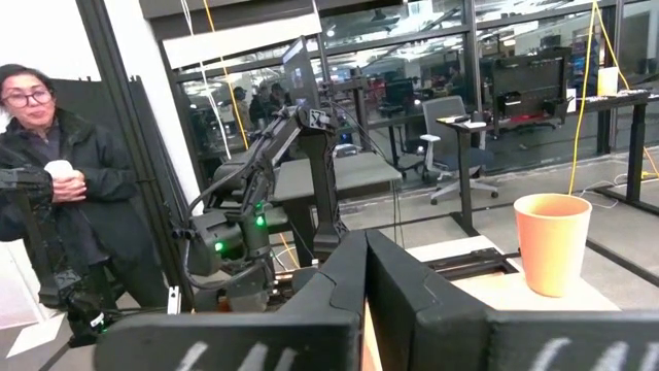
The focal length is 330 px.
Lengthwise, the peach tumbler seen at x=557, y=242 comes in at around 0.14 meters.
The peach tumbler seen at x=557, y=242 lies at roughly 0.42 meters from the camera.
